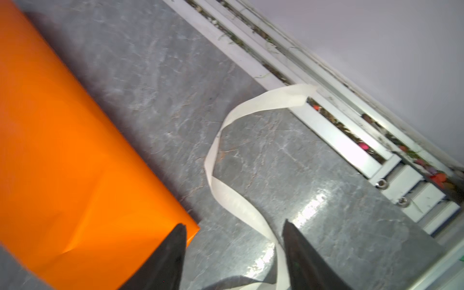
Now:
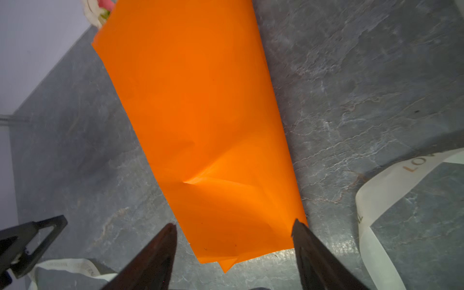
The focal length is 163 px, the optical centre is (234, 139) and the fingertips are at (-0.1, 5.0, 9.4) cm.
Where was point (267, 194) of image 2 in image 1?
[142, 214]
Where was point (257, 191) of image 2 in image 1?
[134, 217]
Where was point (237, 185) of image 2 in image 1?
[113, 223]
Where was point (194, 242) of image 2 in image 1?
out of view
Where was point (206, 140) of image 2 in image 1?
[71, 202]
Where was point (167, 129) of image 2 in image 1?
[30, 214]
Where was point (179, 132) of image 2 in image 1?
[44, 210]
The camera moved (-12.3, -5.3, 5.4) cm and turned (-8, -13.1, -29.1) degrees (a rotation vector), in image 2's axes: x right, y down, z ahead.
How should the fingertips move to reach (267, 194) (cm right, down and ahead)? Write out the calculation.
In image 1: (142, 214)
Lens distortion: small
Corrected for the turn = (142, 214) rotated by (8, 13.1, 29.1) degrees = (172, 145)
Disparity in x = 172 - 267 = -95 px
Pixels from centre = 172 - 234 = -62 px
Depth = (focal length × move right - pixels from centre × move ahead) / disparity = (163 × (-12.3) - (-62) × 5.4) / (-95) = (-2004.9 - (-334.8)) / (-95) = -1670.1 / (-95) = 17.6 cm
Right of the camera ≈ 3.5 cm
Down from the camera ≈ 5.5 cm
From the fingertips = (right, down, depth) - fingertips = (3.5, 5.5, 17.6) - (-0.1, 5.0, 9.4) = (3.6, 0.5, 8.2) cm
If I closed now, would that point be between the fingertips? no
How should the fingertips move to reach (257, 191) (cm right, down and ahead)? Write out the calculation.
In image 1: (134, 217)
Lens distortion: small
Corrected for the turn = (134, 217) rotated by (8, 13.1, 29.1) degrees = (165, 144)
Disparity in x = 165 - 257 = -92 px
Pixels from centre = 165 - 234 = -69 px
Depth = (focal length × move right - pixels from centre × move ahead) / disparity = (163 × (-12.3) - (-69) × 5.4) / (-92) = (-2004.9 - (-372.6)) / (-92) = -1632.3 / (-92) = 17.7 cm
Right of the camera ≈ 2.5 cm
Down from the camera ≈ 5.3 cm
From the fingertips = (right, down, depth) - fingertips = (2.5, 5.3, 17.7) - (-0.1, 5.0, 9.4) = (2.6, 0.3, 8.3) cm
If I closed now, would that point be between the fingertips? no
